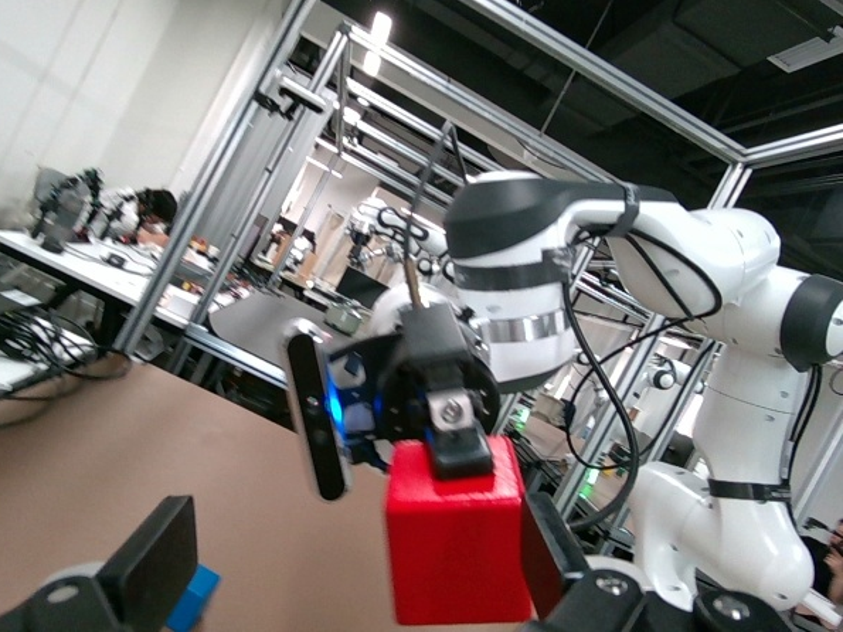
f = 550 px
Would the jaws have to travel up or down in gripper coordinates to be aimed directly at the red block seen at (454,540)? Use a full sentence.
For pointing at the red block seen at (454,540), the required vertical shift in the tool frame is down.

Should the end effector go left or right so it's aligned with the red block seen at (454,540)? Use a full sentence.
For alignment with the red block seen at (454,540), the direction of travel is right.

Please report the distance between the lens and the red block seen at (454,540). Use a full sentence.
The range from the camera to the red block seen at (454,540) is 9.2 inches.

